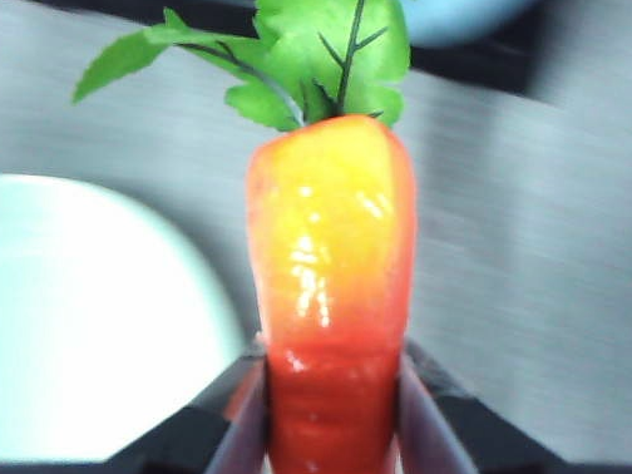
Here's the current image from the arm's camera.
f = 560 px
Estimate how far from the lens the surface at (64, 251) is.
24.9 cm
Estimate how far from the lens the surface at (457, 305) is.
21.5 cm
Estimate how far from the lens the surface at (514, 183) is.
22.8 cm
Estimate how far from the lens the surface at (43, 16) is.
30.2 cm
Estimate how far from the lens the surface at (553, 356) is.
20.3 cm
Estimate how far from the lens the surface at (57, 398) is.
22.8 cm
